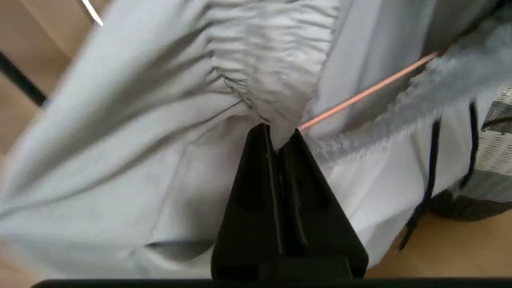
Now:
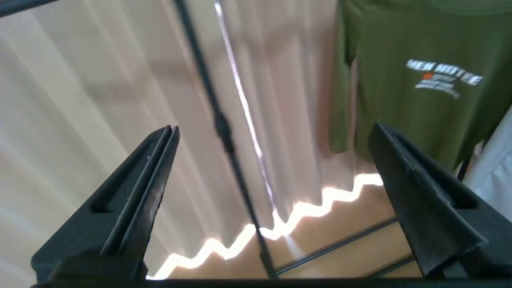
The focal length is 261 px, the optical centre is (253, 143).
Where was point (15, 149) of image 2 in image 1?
out of view
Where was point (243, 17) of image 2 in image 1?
out of view
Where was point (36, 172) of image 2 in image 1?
out of view
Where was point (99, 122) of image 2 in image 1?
out of view
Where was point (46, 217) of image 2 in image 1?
out of view
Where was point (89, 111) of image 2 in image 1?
out of view
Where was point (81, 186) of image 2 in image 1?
out of view
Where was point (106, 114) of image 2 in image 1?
out of view
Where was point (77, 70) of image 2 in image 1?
out of view
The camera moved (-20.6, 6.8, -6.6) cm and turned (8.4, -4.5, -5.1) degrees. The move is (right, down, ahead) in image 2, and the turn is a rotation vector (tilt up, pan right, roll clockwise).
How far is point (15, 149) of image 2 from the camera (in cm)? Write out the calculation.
In image 1: out of view, so can't triangulate
Depth ≈ 68.5 cm
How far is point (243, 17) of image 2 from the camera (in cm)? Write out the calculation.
In image 1: out of view, so can't triangulate
Depth ≈ 65.6 cm
